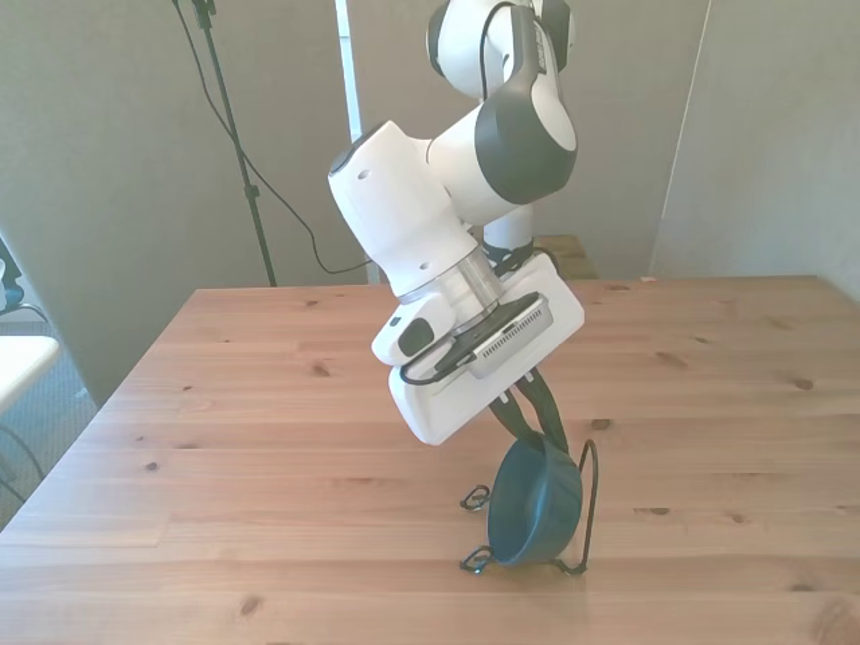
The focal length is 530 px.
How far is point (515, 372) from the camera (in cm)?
48.4
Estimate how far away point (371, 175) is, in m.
0.42
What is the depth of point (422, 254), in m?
0.43
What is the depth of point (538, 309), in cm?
49.0
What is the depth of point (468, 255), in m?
0.44
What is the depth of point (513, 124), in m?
0.42
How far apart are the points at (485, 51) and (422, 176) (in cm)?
22.0
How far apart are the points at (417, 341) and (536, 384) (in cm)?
13.4
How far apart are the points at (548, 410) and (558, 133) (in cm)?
24.9
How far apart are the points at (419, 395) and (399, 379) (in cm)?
2.5
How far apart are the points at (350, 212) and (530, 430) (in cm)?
25.8
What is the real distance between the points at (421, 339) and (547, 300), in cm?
13.4
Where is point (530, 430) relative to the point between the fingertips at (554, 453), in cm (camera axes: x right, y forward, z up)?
-2.8, -2.2, 2.7
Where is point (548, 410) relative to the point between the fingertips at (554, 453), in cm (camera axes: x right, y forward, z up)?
-0.9, -1.6, 4.5
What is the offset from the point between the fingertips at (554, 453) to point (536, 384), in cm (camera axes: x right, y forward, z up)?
-2.1, -2.0, 7.0
